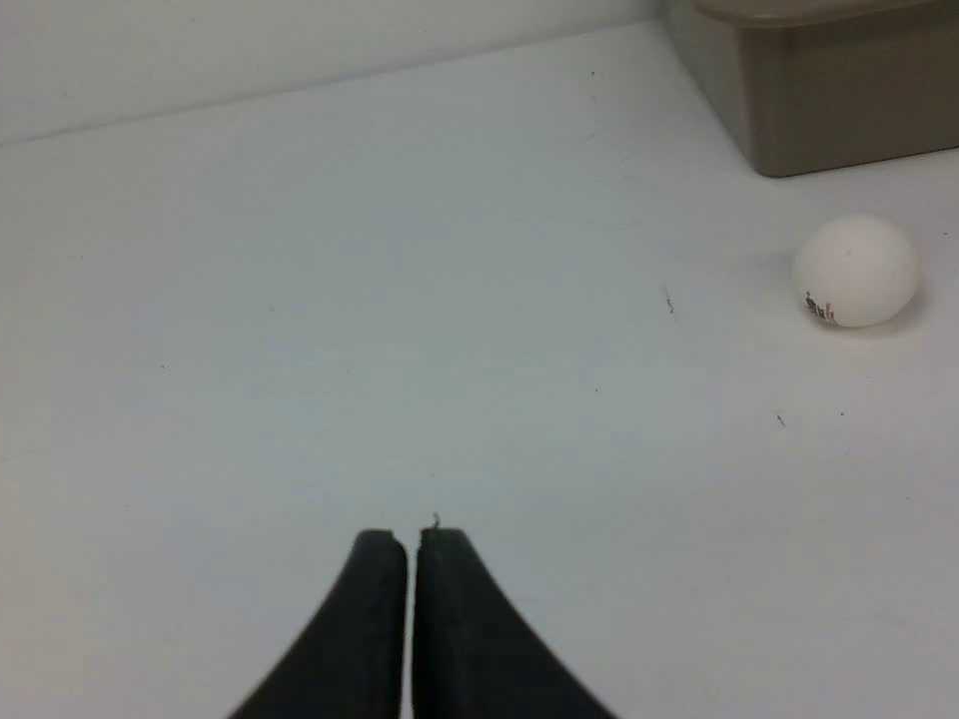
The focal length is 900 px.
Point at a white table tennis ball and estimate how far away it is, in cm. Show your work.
Pixel: (854, 273)
Endpoints: (855, 215), (855, 327)
Apparent size = 327 - 215 = 112 px
Actual size: about 3.9 cm
Depth = focal length * actual size / apparent size = 900 * 3.9 / 112 = 31.3 cm
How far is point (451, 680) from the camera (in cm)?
8.0
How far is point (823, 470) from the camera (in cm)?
28.3
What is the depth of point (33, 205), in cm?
49.4
